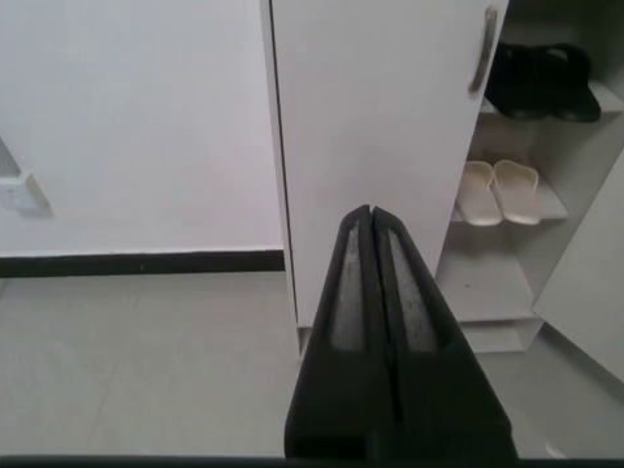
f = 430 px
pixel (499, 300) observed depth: 37.8 in
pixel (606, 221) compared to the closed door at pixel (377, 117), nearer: the closed door at pixel (377, 117)
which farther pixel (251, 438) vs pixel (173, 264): pixel (173, 264)
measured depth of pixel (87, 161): 38.6 in
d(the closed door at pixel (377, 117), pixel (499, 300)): 23.9 in
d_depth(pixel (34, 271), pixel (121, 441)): 11.4 in
